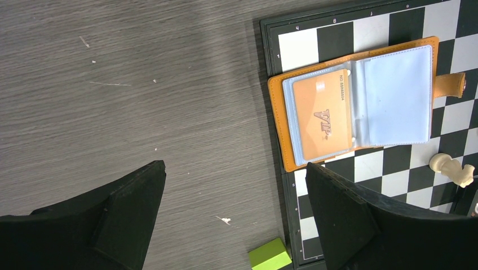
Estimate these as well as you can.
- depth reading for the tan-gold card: 23cm
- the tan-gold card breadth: 5cm
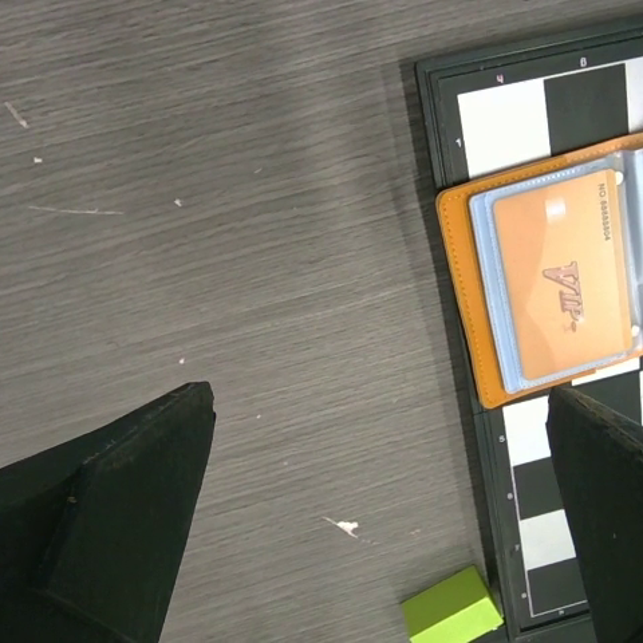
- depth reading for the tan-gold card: 24cm
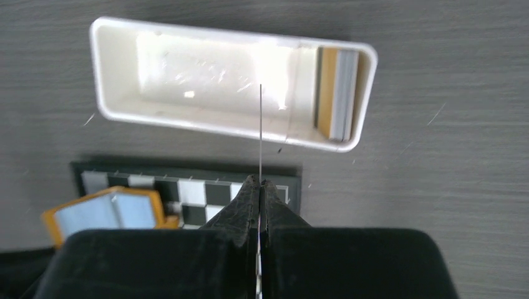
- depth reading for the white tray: 32cm
